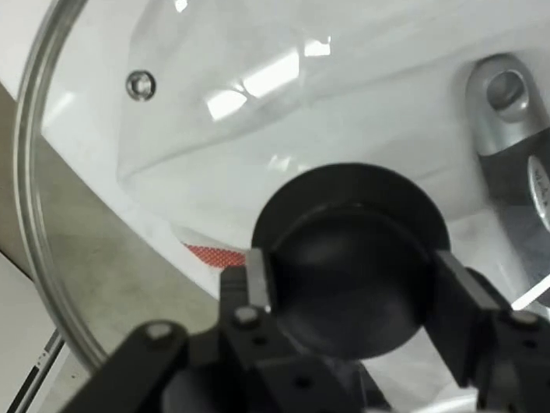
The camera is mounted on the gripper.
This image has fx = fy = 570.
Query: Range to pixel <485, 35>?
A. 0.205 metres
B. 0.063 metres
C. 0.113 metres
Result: A.
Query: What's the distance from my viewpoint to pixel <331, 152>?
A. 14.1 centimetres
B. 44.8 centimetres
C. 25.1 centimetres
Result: C.
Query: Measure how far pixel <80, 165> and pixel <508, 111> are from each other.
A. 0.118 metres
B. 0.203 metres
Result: B.
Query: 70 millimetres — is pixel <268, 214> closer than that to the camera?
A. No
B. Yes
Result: A.
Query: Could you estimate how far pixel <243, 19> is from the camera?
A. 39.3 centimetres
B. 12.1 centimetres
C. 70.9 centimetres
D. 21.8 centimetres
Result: D.
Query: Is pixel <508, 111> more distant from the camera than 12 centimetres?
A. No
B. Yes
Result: B.
